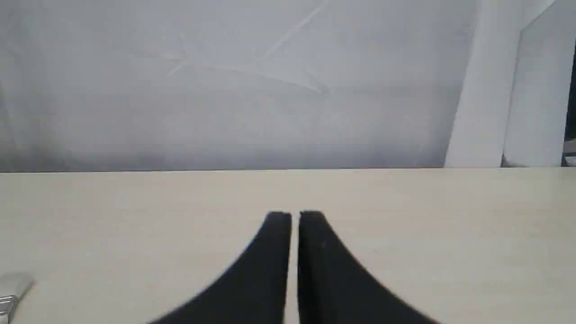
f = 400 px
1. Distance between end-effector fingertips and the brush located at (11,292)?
423 millimetres
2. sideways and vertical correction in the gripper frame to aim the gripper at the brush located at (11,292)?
left 287 millimetres; down 215 millimetres
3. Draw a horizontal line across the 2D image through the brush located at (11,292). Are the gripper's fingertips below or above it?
above
